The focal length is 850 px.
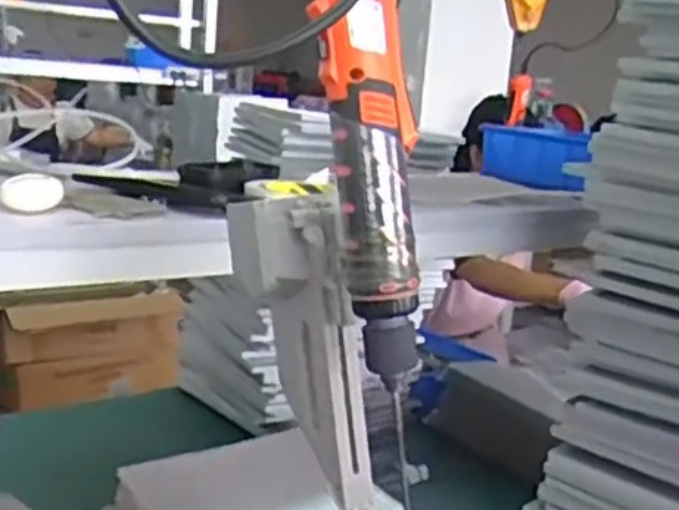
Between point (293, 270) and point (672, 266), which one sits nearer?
point (293, 270)

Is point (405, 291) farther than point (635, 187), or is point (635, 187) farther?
point (635, 187)

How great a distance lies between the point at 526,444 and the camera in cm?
120.2

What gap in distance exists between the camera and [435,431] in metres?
1.398

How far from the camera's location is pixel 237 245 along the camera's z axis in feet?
1.644

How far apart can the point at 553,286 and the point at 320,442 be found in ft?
4.019

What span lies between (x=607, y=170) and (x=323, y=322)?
0.383 meters

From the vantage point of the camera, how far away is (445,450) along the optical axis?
1.384 metres

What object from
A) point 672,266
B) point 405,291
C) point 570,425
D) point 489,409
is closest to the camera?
point 405,291

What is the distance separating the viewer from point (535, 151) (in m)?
1.065

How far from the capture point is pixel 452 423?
135.6cm

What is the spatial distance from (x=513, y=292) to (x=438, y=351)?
0.310 meters

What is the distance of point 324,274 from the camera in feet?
1.502

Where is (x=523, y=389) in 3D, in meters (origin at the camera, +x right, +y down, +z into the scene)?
(0.274, 0.200, 1.252)

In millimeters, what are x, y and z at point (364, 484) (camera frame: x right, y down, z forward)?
(14, 131, 484)

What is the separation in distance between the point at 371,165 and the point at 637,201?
0.393 m

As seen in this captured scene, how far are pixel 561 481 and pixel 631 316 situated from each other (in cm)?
18.5

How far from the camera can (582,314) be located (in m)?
0.782

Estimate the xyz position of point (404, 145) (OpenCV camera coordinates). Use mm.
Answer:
(33, -55, 424)

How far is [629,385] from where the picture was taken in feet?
2.464

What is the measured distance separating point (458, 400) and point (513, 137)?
0.456 metres

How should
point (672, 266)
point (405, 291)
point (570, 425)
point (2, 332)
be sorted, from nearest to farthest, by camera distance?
point (405, 291) < point (672, 266) < point (570, 425) < point (2, 332)

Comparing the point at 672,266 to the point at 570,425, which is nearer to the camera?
the point at 672,266
